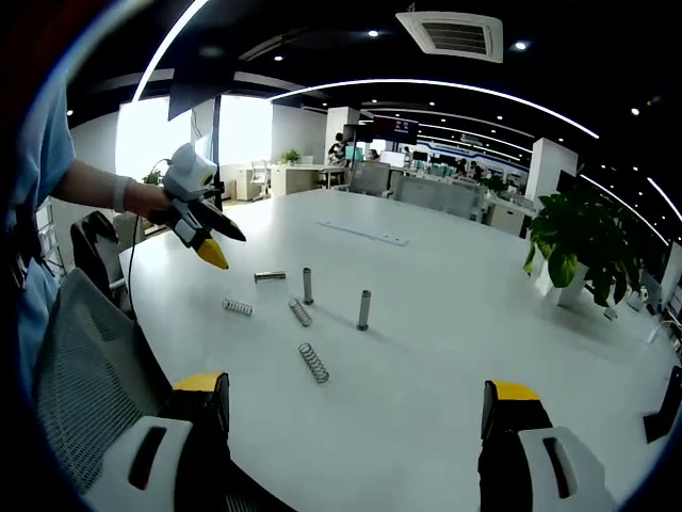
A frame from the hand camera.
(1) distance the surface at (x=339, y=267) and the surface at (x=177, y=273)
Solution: 360 mm
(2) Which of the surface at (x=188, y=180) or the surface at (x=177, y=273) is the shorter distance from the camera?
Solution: the surface at (x=188, y=180)
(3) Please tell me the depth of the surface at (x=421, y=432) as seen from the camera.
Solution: 175 mm
